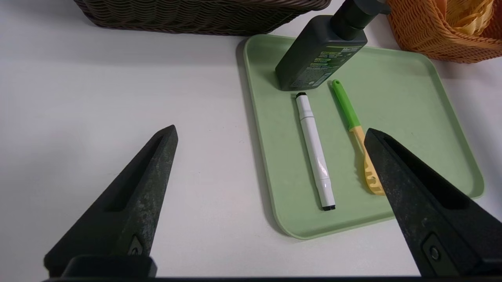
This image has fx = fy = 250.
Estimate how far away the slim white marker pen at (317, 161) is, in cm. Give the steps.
Actual span ≈ 15.2 cm
Edge pixels: (300, 92), (329, 209)
Span in pixels = √((329 - 300)² + (209 - 92)²) = 121 px
Depth = focal length × actual span / span in pixels = 250 × 15.2 / 121 = 31.4 cm
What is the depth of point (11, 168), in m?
0.217
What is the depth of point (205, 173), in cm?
27.1
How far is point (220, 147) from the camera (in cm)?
28.7
